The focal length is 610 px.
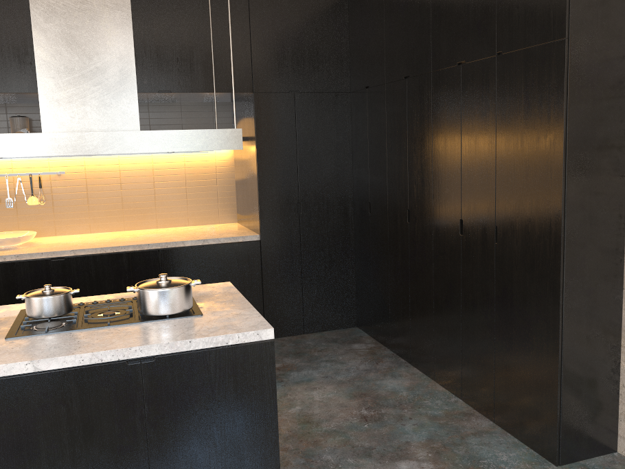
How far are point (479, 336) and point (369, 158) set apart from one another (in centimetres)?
198

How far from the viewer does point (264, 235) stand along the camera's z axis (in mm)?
5359

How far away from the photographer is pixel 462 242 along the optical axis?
3863 mm

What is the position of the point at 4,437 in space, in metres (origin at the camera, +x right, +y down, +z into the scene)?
(-1.14, 0.76, 2.30)

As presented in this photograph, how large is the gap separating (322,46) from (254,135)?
0.99m

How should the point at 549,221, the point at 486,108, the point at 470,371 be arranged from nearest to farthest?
the point at 549,221 → the point at 486,108 → the point at 470,371

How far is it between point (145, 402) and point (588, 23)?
264 centimetres

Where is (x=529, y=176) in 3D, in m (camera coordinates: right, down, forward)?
(1.15, -0.30, 3.18)

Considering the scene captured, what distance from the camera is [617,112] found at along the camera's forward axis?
9.84ft

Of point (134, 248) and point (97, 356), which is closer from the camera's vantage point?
point (97, 356)

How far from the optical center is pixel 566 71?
2.88 metres

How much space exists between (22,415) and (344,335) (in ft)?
11.5

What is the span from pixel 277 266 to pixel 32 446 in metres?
3.23

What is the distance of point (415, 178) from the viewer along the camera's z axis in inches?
173

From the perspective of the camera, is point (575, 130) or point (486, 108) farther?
point (486, 108)

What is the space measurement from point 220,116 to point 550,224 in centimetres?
389

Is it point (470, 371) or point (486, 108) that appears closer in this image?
point (486, 108)

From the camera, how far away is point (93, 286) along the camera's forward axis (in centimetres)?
497

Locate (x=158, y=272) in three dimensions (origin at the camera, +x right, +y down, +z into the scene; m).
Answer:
(-1.28, 0.32, 5.12)

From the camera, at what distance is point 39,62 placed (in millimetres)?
2435

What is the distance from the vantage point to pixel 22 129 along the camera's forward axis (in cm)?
537

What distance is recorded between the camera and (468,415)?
3.81 meters

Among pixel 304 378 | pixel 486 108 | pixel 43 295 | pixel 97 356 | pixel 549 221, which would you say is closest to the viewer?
pixel 97 356
